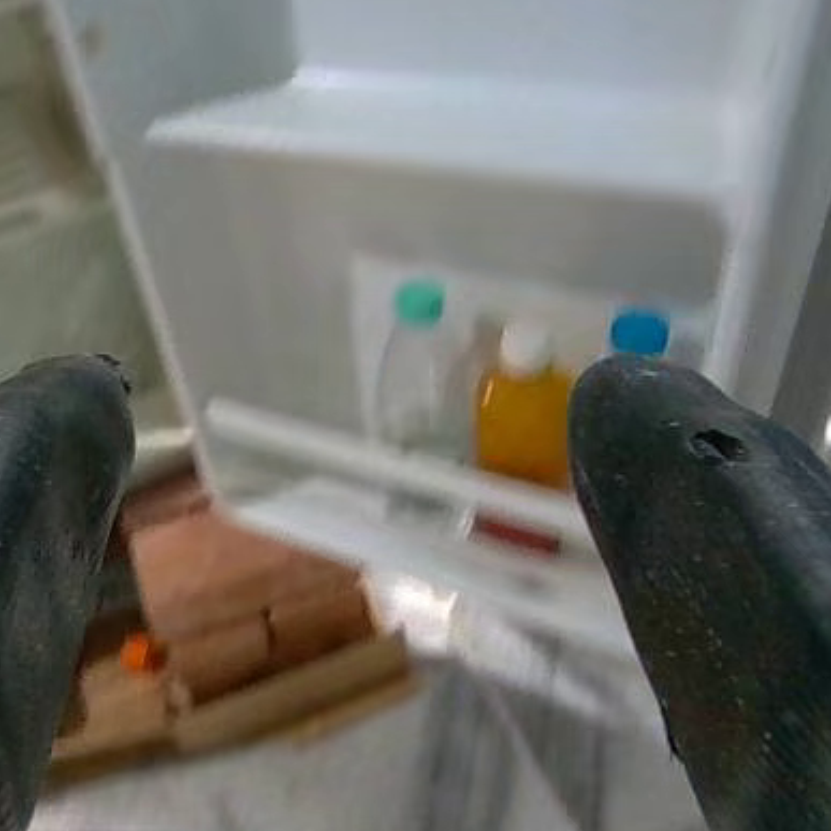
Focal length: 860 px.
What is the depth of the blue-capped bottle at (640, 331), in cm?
44.4
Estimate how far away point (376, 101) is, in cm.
47.2
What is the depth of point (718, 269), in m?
0.427
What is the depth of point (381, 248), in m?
0.560
